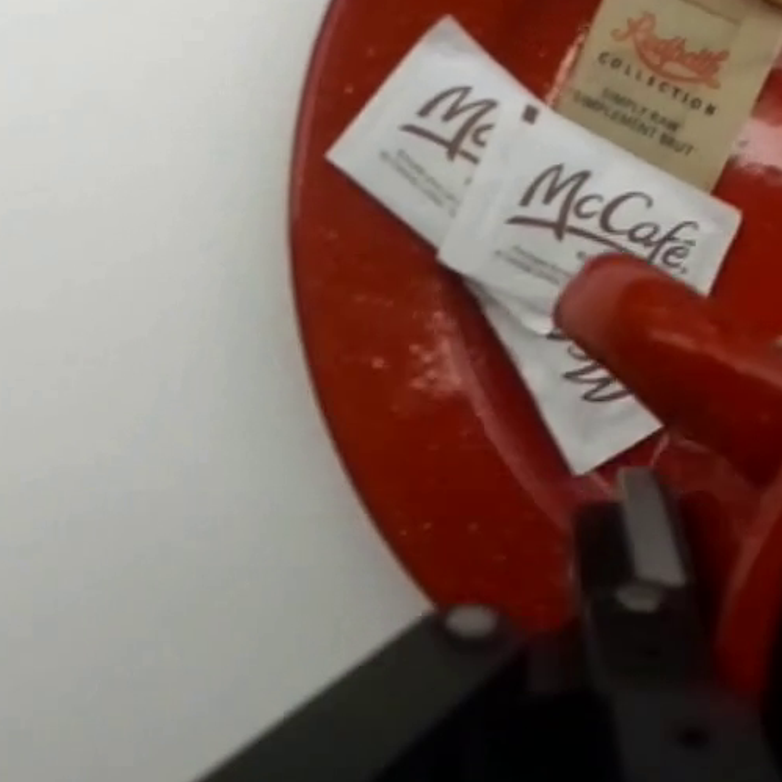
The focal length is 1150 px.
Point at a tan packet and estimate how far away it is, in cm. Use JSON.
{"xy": [673, 69], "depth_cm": 26.6}
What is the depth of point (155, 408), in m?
0.277
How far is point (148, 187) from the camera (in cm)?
27.1
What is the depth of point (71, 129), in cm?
26.9
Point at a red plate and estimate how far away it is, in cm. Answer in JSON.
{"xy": [380, 395], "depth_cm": 26.1}
